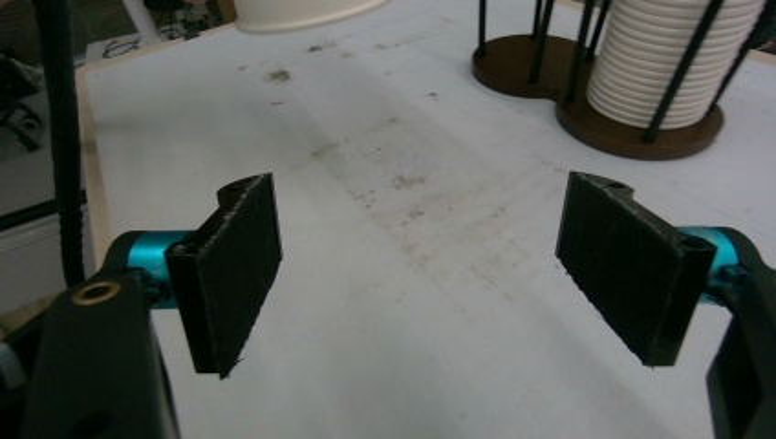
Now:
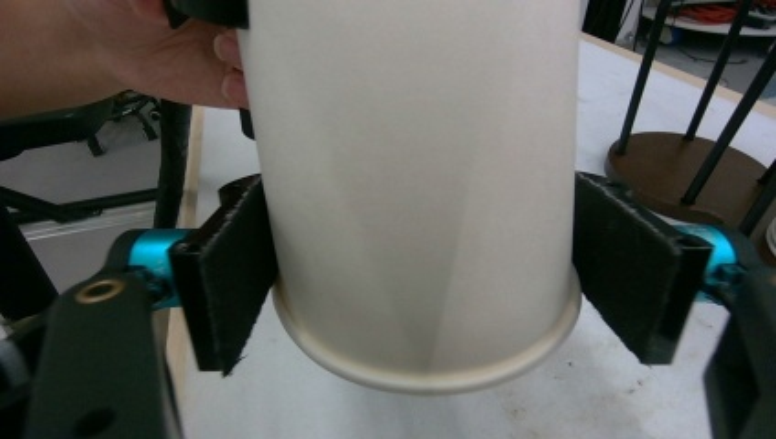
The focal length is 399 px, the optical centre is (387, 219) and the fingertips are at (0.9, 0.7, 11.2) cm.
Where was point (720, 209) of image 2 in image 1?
[555, 82]
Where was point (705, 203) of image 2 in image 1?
[546, 80]
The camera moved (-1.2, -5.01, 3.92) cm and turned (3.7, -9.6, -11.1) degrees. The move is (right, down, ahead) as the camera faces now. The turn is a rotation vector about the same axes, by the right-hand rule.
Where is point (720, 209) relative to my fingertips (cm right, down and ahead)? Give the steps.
In image 1: (555, 82)
Lens distortion: small
With the camera's turn undone = (555, 82) rotated by (-3.7, 9.6, 11.1) degrees = (660, 143)
Disparity in y = 143 - 209 = -66 px
Pixels from centre = 143 - 219 = -76 px
Depth = (focal length · move down - pixels from centre · move ahead) / disparity = (399 · (-5.01) - (-76) · 3.92) / (-66) = (-1998.99 - (-297.92)) / (-66) = -1701.07 / (-66) = 25.8 cm
Right of the camera ≈ 21.8 cm
Down from the camera ≈ -0.6 cm
From the fingertips = (right, down, depth) - fingertips = (21.8, -0.6, 25.8) - (0.9, 0.7, 11.2) = (20.9, -1.3, 14.6) cm
Between the fingers? no
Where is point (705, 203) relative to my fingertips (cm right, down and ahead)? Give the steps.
In image 1: (546, 80)
Lens distortion: small
With the camera's turn undone = (546, 80) rotated by (-3.7, 9.6, 11.1) degrees = (650, 139)
Disparity in y = 139 - 203 = -64 px
Pixels from centre = 139 - 219 = -80 px
Depth = (focal length · move down - pixels from centre · move ahead) / disparity = (399 · (-5.01) - (-80) · 3.92) / (-64) = (-1998.99 - (-313.6)) / (-64) = -1685.39 / (-64) = 26.3 cm
Right of the camera ≈ 21.2 cm
Down from the camera ≈ -1.0 cm
From the fingertips = (right, down, depth) - fingertips = (21.2, -1.0, 26.3) - (0.9, 0.7, 11.2) = (20.3, -1.7, 15.1) cm
Between the fingers? no
